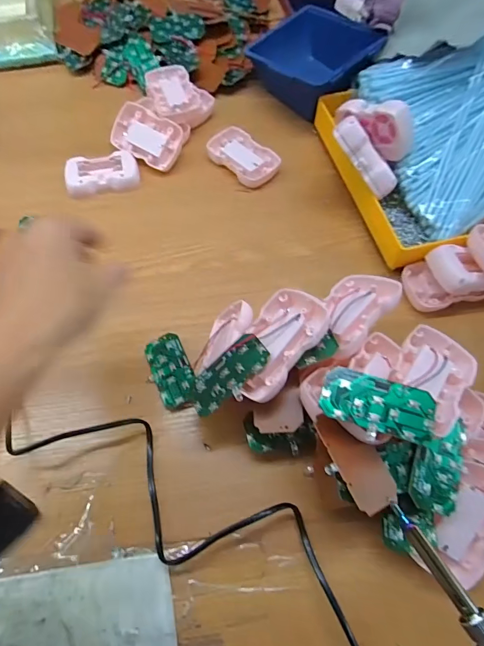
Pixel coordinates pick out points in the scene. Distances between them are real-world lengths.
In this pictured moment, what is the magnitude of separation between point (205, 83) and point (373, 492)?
0.541 metres

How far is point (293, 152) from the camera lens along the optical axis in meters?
0.523

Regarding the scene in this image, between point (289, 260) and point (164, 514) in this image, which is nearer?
point (164, 514)

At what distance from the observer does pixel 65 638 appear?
24.3 centimetres

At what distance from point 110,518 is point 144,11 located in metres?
0.659

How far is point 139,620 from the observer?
0.253 meters

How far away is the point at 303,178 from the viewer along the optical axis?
49.6 centimetres

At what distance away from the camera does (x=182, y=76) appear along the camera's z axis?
533 mm

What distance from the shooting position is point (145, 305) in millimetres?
404

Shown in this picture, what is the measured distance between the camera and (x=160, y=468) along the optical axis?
31.4 cm

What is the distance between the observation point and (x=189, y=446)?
12.86 inches

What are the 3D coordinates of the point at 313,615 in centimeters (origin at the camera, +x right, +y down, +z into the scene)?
(5.6, 23.1, 27.6)

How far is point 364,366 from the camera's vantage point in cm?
30.5

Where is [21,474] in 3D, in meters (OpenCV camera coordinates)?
(-0.193, 0.133, 0.302)

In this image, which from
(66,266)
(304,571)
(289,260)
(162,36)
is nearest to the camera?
(66,266)

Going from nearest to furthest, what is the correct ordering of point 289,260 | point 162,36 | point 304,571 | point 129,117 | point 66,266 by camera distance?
point 66,266 < point 304,571 < point 289,260 < point 129,117 < point 162,36

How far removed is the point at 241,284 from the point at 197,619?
315 millimetres

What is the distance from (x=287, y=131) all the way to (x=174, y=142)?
0.157 metres

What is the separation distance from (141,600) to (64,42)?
712 mm

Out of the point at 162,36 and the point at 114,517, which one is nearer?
the point at 114,517

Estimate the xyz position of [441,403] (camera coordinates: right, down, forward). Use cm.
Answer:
(14.4, 6.2, 28.4)

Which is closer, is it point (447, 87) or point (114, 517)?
point (114, 517)

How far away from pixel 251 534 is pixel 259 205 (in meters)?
0.359
